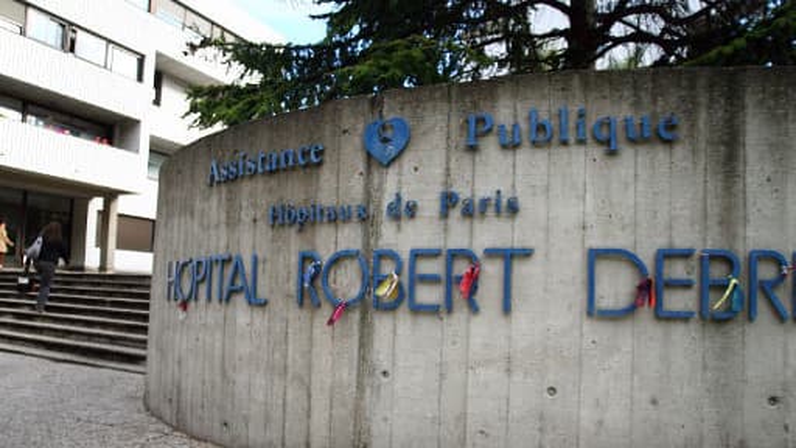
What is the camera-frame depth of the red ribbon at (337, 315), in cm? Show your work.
Edge pixels: (344, 301), (329, 326)
Physical size parallel to the image plane ≈ 21.1 cm
Size in the image = √((344 - 329)² + (326 - 301)²) = 29 px
Focal length ≈ 720 px
Distance = focal length · physical size / size in the image = 720 · 21.1 / 29 = 523.9 cm
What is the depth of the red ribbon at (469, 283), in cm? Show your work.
Edge pixels: (472, 262), (465, 299)
Physical size parallel to the image plane ≈ 24.5 cm
Size in the image = √((472 - 465)² + (299 - 262)²) = 38 px
Distance = focal length · physical size / size in the image = 720 · 24.5 / 38 = 464.2 cm
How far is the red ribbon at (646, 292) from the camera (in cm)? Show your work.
Edge pixels: (650, 277), (650, 307)
Physical size parallel to the image plane ≈ 18.0 cm
Size in the image = 307 - 277 = 30 px
Distance = focal length · physical size / size in the image = 720 · 18.0 / 30 = 432.0 cm
